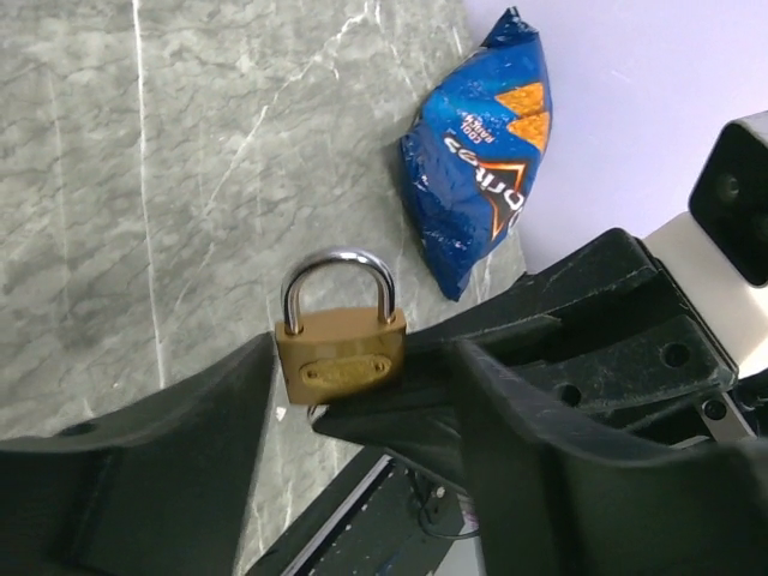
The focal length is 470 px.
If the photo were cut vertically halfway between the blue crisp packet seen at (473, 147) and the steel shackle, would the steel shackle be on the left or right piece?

Left

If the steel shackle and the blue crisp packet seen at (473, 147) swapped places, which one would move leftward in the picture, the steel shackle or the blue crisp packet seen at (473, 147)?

The blue crisp packet

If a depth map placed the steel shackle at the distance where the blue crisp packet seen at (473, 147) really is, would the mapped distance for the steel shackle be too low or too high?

Too high

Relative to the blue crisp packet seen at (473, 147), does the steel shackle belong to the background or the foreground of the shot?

The foreground

